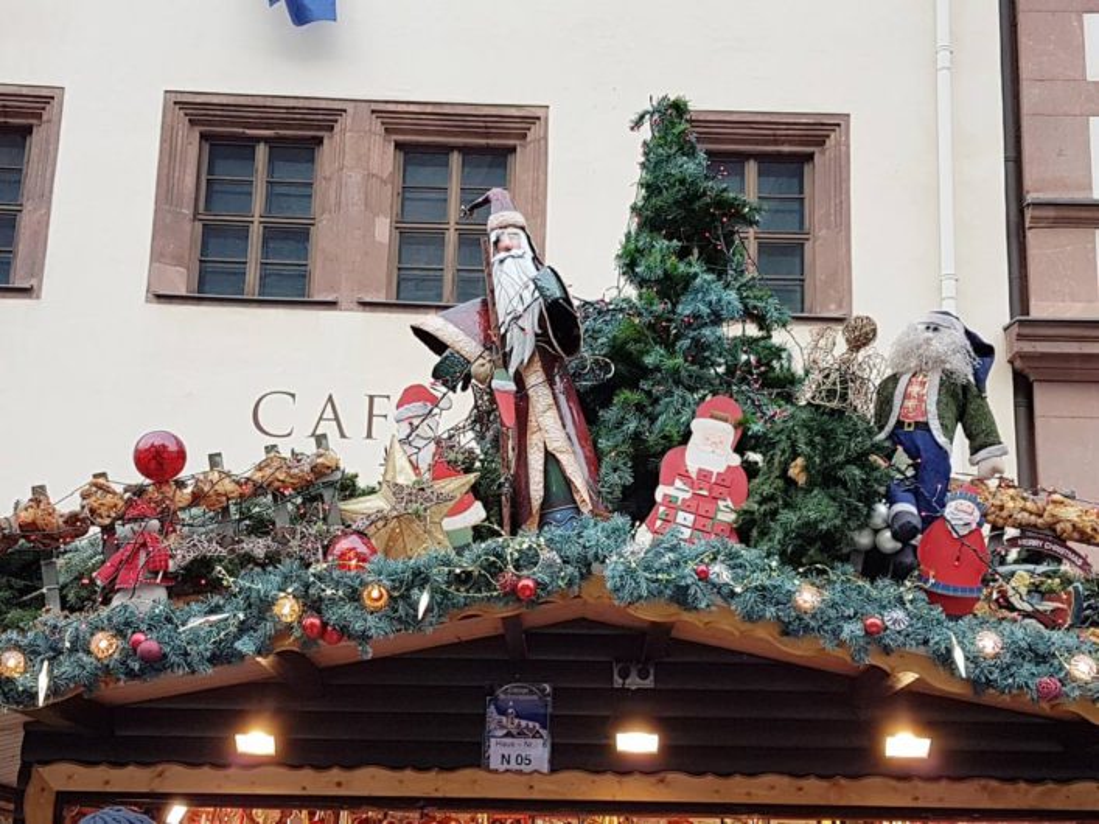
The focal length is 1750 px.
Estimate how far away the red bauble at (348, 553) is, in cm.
928.9
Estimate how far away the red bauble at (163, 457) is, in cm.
977.3
